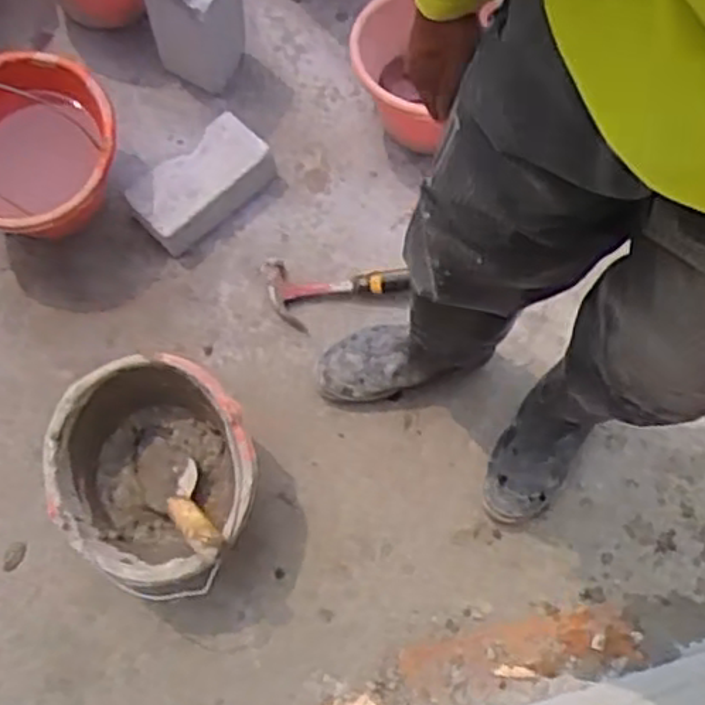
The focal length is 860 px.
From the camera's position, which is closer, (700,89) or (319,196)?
(700,89)

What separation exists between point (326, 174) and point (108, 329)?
39.3 cm

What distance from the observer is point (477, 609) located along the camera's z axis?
3.673 feet

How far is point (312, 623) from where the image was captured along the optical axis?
111.3cm

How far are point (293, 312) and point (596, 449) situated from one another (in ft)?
1.502

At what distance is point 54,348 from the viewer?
116.6cm

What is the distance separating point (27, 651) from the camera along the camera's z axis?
3.602 feet

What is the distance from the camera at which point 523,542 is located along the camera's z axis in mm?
1142

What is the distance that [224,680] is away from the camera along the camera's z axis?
3.570ft

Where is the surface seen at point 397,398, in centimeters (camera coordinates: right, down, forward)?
(6.1, 6.2, 119.0)

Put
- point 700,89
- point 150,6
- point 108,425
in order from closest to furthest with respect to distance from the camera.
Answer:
point 700,89
point 108,425
point 150,6

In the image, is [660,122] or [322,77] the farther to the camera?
[322,77]

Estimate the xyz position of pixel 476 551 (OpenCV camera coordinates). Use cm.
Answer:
(16.2, 25.8, 114.6)

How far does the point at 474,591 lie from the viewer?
1128mm

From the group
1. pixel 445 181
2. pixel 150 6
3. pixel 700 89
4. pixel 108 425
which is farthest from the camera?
pixel 150 6

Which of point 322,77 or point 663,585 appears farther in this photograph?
point 322,77

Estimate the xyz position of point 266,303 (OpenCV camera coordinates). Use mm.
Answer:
(-121, -70, 1221)

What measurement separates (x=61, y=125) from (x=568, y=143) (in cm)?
96.7

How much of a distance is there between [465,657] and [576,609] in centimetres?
15.7

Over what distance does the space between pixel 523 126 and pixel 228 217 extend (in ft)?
2.428

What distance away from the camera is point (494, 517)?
1.158m

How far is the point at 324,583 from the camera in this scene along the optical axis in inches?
44.45

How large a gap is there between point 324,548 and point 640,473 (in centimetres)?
44.2
